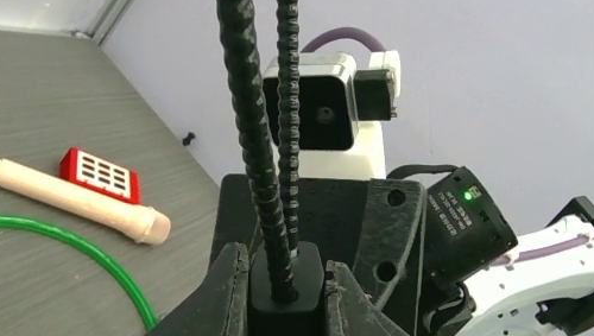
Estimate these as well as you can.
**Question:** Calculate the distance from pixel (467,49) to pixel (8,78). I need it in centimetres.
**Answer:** roughly 66.9 centimetres

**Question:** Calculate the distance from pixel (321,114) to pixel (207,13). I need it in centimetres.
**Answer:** roughly 75.7 centimetres

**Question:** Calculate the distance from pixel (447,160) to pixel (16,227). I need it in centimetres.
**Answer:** roughly 61.2 centimetres

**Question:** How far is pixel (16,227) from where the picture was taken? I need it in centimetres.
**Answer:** That's 56.7 centimetres.

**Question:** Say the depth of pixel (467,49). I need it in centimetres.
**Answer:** It's 78.6 centimetres away.

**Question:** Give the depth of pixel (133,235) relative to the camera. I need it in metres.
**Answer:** About 0.665 metres.

